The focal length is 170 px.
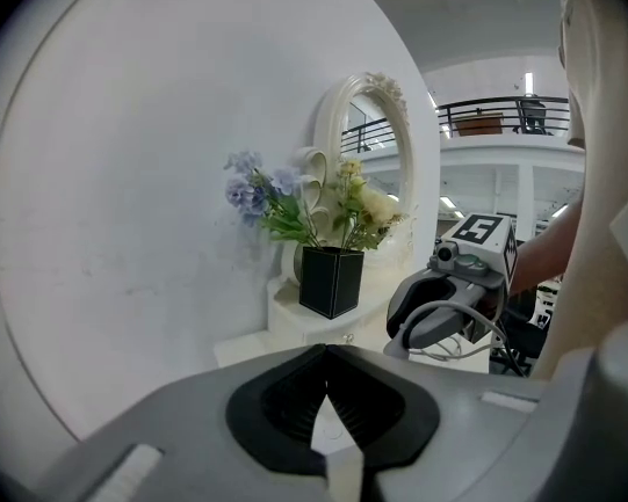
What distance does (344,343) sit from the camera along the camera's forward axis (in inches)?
12.72

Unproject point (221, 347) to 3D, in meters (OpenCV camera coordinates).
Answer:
(-0.202, 0.202, 0.323)

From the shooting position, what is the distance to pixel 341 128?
404 millimetres

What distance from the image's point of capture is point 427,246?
1.007m

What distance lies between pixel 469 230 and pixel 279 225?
0.895 ft

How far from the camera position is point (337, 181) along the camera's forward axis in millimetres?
384

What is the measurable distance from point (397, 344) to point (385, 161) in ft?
2.572

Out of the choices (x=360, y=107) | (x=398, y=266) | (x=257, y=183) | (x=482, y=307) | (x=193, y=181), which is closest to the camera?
(x=482, y=307)

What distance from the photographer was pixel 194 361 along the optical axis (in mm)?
310

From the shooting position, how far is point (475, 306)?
13.7 cm

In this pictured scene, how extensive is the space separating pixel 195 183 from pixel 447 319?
428 mm

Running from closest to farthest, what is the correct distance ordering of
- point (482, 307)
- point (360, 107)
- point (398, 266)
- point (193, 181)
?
point (482, 307)
point (193, 181)
point (360, 107)
point (398, 266)

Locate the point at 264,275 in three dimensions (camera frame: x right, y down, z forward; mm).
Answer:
(-115, 55, 394)

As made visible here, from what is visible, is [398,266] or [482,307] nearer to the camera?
[482,307]

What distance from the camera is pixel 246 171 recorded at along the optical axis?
22.2cm

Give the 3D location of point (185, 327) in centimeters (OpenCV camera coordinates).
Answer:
(-26.9, 15.4, 30.1)

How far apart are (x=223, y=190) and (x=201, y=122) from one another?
0.474 ft

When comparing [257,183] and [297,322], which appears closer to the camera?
[257,183]

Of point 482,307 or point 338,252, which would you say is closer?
point 482,307

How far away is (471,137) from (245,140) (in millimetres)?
4562

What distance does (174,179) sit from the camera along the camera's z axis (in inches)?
10.39

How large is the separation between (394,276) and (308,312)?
0.530 m

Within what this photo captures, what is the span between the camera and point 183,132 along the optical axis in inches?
10.00
